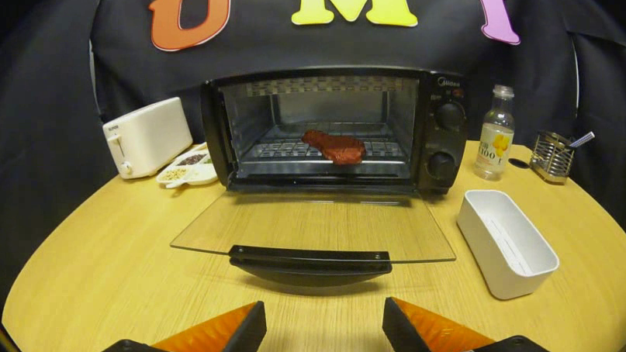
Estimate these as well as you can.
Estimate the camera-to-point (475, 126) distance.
about 60.1 cm

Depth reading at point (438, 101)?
about 24.1 cm

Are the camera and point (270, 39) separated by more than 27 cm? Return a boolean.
true

